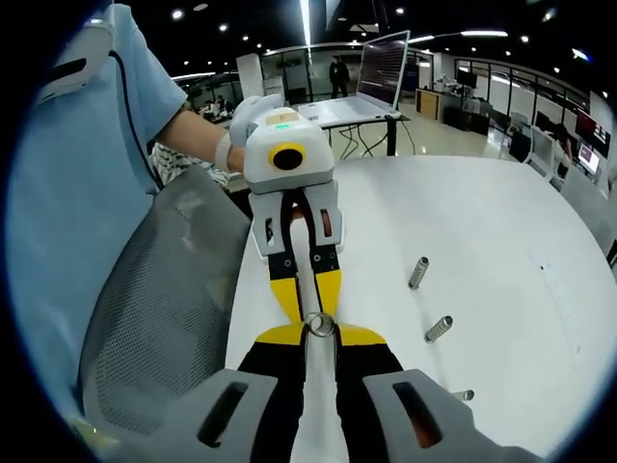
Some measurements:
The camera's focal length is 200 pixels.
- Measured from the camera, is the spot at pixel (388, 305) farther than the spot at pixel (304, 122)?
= Yes.
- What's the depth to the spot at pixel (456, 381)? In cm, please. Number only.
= 15
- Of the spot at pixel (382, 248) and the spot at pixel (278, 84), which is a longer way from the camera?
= spot at pixel (278, 84)
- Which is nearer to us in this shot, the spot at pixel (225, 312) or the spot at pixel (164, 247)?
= spot at pixel (164, 247)
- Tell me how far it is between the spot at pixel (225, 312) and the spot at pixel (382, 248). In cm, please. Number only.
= 28
